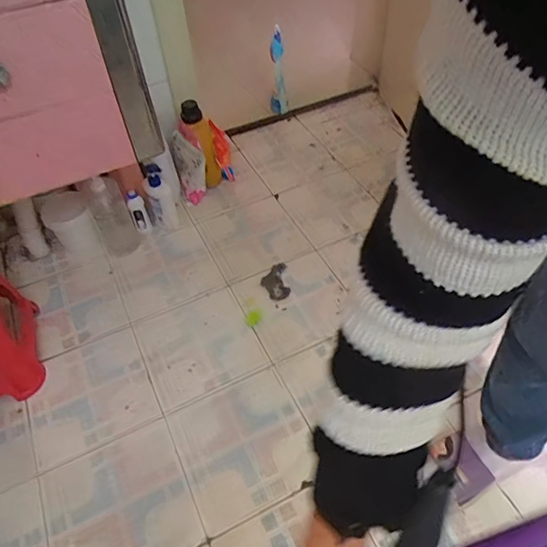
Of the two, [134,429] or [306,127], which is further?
[306,127]

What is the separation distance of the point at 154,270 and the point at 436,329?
100.7cm

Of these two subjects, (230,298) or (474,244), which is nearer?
(474,244)

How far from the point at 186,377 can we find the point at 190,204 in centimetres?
54.3

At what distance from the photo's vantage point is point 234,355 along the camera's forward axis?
40.20 inches

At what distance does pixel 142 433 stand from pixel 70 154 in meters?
0.560

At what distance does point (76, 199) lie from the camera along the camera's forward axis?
1.167 metres

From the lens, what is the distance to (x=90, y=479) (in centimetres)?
87.1

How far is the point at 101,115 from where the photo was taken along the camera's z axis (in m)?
0.830

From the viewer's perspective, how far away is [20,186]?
0.899 m

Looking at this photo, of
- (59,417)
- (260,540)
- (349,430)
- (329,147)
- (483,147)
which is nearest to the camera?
(483,147)

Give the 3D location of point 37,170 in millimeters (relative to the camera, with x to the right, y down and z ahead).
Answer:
(-451, -196, 891)

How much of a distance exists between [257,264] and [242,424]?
1.340ft

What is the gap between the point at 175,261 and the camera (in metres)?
1.198

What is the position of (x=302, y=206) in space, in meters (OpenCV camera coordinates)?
(0.081, -0.189, 1.303)

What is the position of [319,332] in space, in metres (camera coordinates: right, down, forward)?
(0.103, 0.130, 1.035)

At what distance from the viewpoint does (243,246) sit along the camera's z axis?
4.039ft

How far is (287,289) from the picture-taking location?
112.0 centimetres

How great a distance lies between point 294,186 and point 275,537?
90.5cm

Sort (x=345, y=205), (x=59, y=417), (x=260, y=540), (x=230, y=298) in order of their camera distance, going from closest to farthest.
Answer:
(x=260, y=540) < (x=59, y=417) < (x=230, y=298) < (x=345, y=205)

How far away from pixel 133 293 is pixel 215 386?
34.2 centimetres

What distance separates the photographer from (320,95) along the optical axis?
175.0 centimetres

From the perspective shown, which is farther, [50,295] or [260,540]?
[50,295]
